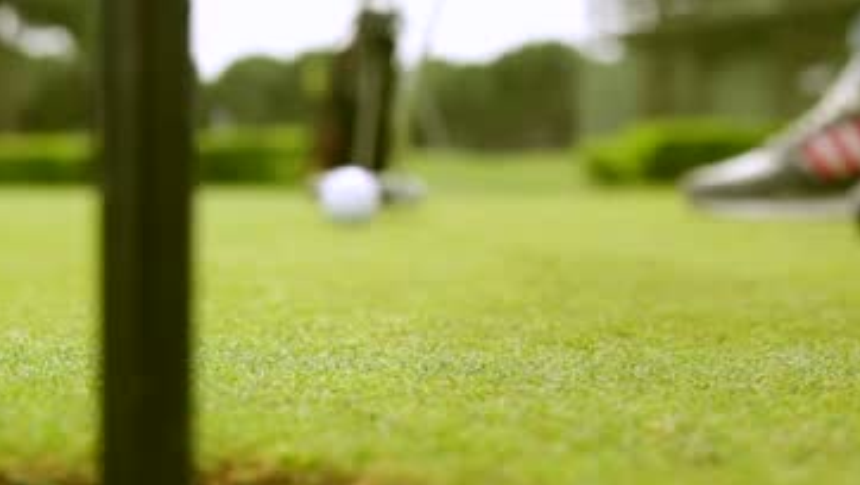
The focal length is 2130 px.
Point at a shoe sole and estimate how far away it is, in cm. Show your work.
Pixel: (780, 210)
Edges: (692, 203), (854, 210)
Span in pixels = sqrt((854 - 692)^2 + (210 - 203)^2) = 162 px
Physical span ≈ 15.0 cm
Distance from the camera = focal length * physical span / span in pixels = 2130 * 15.0 / 162 = 197.2 cm
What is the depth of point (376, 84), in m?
2.357
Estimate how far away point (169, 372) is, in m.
1.275
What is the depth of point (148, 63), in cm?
127.0
